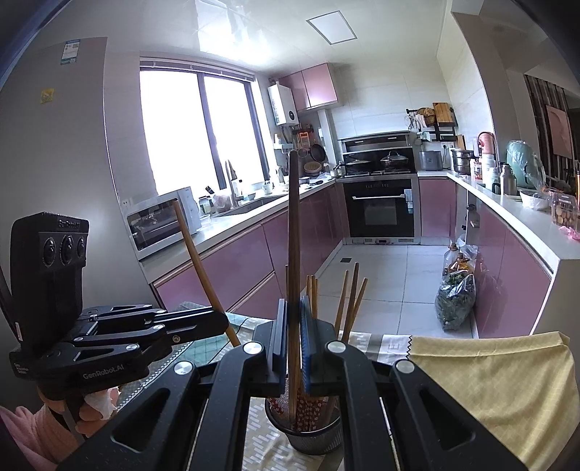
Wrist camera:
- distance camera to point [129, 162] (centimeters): 102.4
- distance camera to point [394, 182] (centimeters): 202.0
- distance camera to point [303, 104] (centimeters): 234.8
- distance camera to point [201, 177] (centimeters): 167.5
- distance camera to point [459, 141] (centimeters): 175.4
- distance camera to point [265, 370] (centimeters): 7.0
